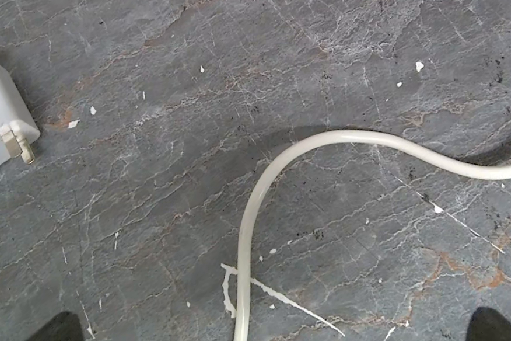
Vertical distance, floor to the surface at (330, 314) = 0 centimeters
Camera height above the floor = 22 centimeters
